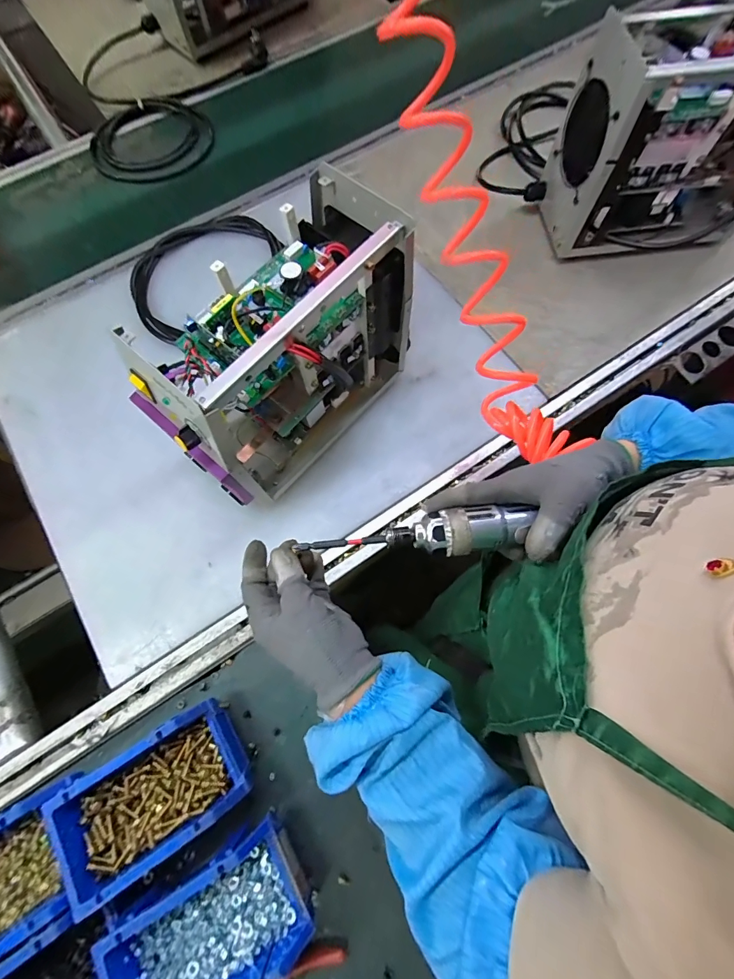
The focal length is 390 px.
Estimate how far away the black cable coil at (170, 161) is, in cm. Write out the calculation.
Endpoints: (90, 140), (214, 140)
True size ≈ 24.6 cm
Apparent size = 214 - 90 = 124 px
Distance from the camera = focal length * true size / apparent size = 390 * 24.6 / 124 = 77.4 cm
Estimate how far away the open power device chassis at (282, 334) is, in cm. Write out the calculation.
Endpoints: (399, 210), (171, 439)
True size ≈ 39.4 cm
Apparent size = sqrt((399 - 171)^2 + (439 - 210)^2) = 323 px
Distance from the camera = focal length * true size / apparent size = 390 * 39.4 / 323 = 47.6 cm
